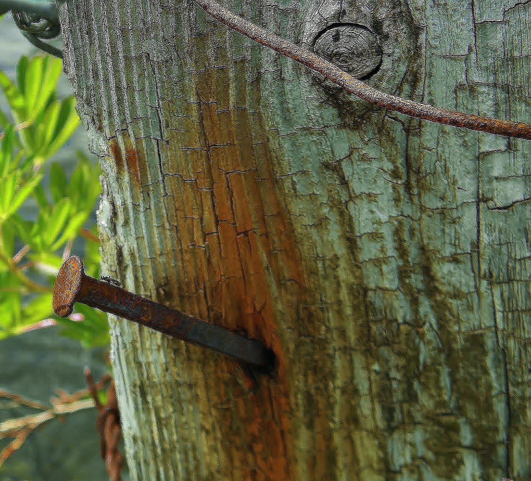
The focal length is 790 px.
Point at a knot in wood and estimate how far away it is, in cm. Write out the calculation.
Position in the image: (350, 49)
Endpoints: (317, 33), (381, 63)
Span in the image = √((381 - 317)² + (63 - 33)²) = 71 px
Physical span ≈ 1.3 cm
Depth = focal length × physical span / span in the image = 790 × 1.3 / 71 = 14.5 cm
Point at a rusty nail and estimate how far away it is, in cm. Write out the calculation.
Position in the image: (151, 314)
Endpoints: (55, 281), (273, 359)
Span in the image = √((273 - 55)² + (359 - 281)²) = 232 px
Physical span ≈ 4.4 cm
Depth = focal length × physical span / span in the image = 790 × 4.4 / 232 = 15.0 cm
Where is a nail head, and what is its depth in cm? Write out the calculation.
Position in the image: (67, 286)
Endpoints: (59, 315), (76, 255)
Span in the image = √((76 - 59)² + (315 - 255)²) = 62 px
Physical span ≈ 1.2 cm
Depth = focal length × physical span / span in the image = 790 × 1.2 / 62 = 15.3 cm
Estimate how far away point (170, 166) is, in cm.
16.1
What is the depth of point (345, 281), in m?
0.157
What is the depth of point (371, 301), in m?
0.157
